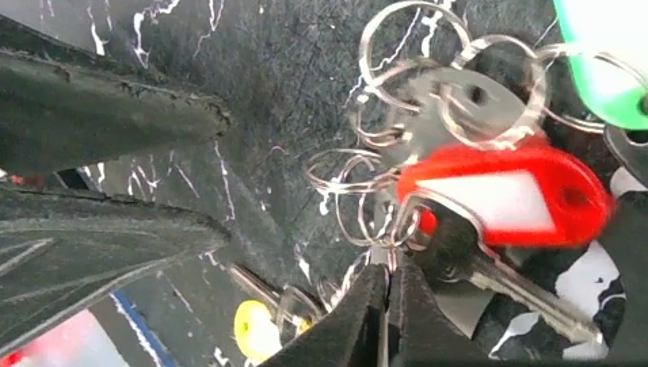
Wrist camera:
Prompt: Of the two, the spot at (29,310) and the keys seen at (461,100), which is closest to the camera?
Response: keys seen at (461,100)

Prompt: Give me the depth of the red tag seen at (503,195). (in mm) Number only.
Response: 115

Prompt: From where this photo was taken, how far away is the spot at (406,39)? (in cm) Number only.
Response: 13.4

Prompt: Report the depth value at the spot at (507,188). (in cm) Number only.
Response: 11.3

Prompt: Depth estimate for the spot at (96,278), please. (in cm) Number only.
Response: 15.6

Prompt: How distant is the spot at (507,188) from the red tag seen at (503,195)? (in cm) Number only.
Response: 0.2

